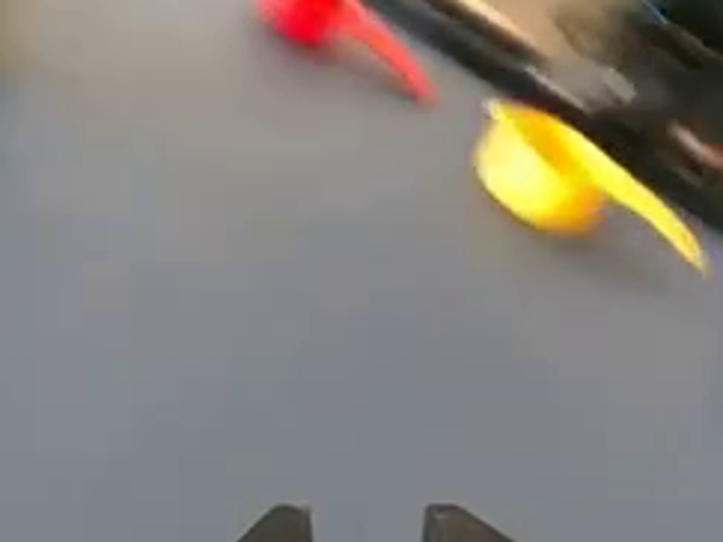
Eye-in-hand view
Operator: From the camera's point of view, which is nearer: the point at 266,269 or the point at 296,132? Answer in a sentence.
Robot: Of the point at 266,269 and the point at 296,132, the camera is closer to the point at 266,269.
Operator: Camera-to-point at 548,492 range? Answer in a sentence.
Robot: The distance from the camera to the point at 548,492 is 14.6 inches.
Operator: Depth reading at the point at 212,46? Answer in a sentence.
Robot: From where the picture was taken, the point at 212,46 is about 22.6 inches away.
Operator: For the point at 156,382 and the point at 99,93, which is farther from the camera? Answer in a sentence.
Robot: For the point at 156,382 versus the point at 99,93, the deeper object is the point at 99,93.
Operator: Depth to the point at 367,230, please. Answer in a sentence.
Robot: The distance between the lens and the point at 367,230 is 18.7 inches.
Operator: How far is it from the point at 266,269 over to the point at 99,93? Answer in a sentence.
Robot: distance from the point at 266,269 to the point at 99,93 is roughly 5.4 inches
